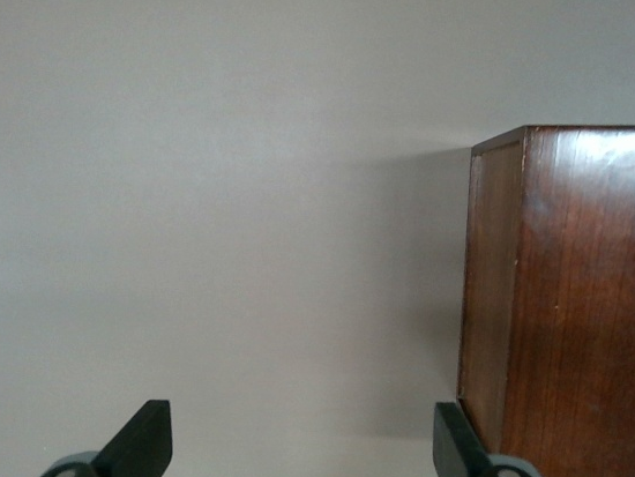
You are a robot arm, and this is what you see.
Who's closer to the camera, the surface at (234, 462) or the box at pixel (585, 311)? Answer in a sentence.
Answer: The box at pixel (585, 311) is closest.
From the viewpoint of this shot, is the surface at (163, 329) under 500mm away?
Answer: no
Find the depth of the surface at (336, 155). A rough figure will do. Tell me briefly.
Answer: 595mm, roughly.
How far into the scene is the surface at (182, 105), counting from the camera? A rough figure will do. Answer in a sentence.
Answer: The surface at (182, 105) sits about 614mm away.
What is the depth value of the surface at (390, 15)? A rough figure will do. Tell me briefly.
Answer: Somewhere near 567mm.
